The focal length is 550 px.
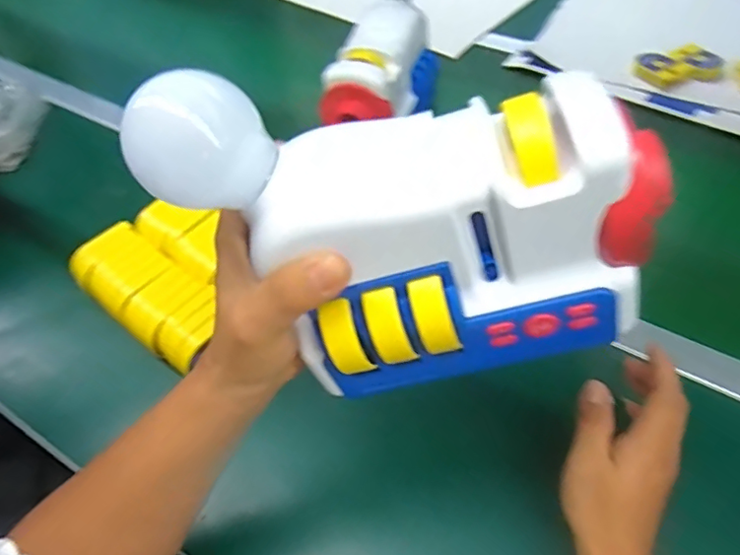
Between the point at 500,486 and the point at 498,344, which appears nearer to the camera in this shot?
the point at 498,344

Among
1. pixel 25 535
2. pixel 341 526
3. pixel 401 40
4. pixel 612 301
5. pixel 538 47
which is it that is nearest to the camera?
pixel 612 301

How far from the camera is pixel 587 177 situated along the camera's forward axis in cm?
23.2

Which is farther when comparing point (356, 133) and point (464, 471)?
point (464, 471)

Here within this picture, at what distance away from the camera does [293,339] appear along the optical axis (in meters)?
0.295

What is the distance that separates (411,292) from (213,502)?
0.322m

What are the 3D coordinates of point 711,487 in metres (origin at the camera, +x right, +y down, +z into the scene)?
(0.272, 0.167, 0.421)

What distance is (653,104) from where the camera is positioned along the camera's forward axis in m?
0.727

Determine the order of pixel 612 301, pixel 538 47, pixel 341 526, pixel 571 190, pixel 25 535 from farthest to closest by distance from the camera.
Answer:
pixel 538 47 → pixel 341 526 → pixel 25 535 → pixel 612 301 → pixel 571 190

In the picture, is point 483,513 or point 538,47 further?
point 538,47

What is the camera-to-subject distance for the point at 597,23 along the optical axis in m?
0.869

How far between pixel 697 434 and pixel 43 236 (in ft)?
2.424

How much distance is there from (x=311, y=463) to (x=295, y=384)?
74 mm

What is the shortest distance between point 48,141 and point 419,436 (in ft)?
2.055

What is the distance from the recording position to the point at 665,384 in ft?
1.227

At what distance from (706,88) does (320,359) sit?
703 mm

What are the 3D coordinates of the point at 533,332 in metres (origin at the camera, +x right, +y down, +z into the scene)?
(0.086, 0.029, 0.284)

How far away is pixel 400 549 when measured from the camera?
1.577 feet

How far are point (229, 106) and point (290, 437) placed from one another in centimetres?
33.9

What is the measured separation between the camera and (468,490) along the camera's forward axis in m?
0.479

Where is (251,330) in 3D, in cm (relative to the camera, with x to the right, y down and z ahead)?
(-5.7, 2.6, 27.4)

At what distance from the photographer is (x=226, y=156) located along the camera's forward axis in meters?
0.252

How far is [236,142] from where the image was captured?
251 millimetres
